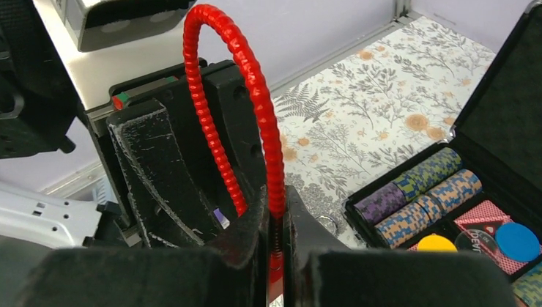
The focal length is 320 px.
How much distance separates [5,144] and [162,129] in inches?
6.13

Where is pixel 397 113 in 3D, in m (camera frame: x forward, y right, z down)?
(0.594, 0.240, -0.075)

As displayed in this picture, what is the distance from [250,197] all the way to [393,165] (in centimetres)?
42.7

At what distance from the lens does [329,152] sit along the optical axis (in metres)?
0.580

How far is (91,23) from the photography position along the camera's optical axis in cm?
10.1

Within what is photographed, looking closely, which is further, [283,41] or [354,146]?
[283,41]

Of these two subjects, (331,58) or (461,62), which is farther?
(331,58)

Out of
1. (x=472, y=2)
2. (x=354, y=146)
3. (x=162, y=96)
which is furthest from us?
(x=472, y=2)

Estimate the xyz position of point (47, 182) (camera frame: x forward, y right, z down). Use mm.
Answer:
(700, -490, 64)

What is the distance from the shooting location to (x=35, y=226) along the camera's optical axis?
373 mm

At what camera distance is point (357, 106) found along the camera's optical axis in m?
0.629

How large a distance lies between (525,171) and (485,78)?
0.138m

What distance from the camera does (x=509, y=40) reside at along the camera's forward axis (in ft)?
1.286

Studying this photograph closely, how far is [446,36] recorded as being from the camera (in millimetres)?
688

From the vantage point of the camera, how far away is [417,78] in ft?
2.087

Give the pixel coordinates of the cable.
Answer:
[250,69]

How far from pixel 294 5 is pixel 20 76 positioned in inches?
23.99

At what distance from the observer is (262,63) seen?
2.463 feet
